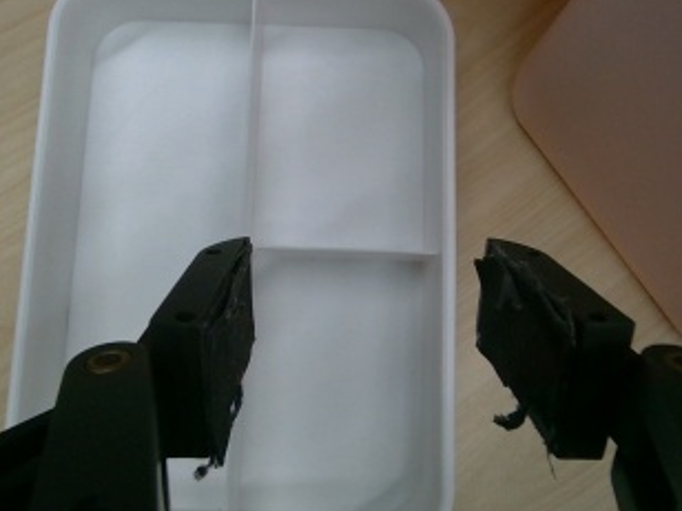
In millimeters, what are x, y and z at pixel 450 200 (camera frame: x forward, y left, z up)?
(179, -40, 20)

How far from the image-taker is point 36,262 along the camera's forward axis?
0.575 ft

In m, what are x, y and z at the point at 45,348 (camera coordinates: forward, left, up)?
(0.184, 0.116, -0.036)

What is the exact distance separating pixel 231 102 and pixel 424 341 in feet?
0.430

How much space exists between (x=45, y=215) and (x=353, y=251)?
120mm

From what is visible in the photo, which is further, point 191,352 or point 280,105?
point 280,105

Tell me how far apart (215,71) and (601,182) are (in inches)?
6.50

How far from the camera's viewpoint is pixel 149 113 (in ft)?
0.675

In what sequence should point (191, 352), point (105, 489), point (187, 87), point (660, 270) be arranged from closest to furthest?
1. point (105, 489)
2. point (191, 352)
3. point (660, 270)
4. point (187, 87)

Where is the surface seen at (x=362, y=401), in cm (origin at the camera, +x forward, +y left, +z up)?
(19.5, -0.8, -5.9)

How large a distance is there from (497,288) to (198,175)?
147 millimetres

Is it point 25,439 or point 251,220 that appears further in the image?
point 251,220

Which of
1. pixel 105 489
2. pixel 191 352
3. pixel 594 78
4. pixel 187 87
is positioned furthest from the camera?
pixel 187 87

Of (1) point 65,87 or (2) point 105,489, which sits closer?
(2) point 105,489

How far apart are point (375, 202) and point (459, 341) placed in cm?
6.8

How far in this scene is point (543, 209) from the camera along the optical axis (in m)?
0.208

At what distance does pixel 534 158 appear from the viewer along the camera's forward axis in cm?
21.0

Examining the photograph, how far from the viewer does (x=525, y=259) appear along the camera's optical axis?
3.67 inches

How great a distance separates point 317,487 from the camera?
190mm

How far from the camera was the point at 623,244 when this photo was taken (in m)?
0.196

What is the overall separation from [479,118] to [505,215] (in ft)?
0.146

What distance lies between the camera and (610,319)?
2.89 inches

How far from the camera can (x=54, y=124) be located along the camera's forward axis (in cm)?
18.4
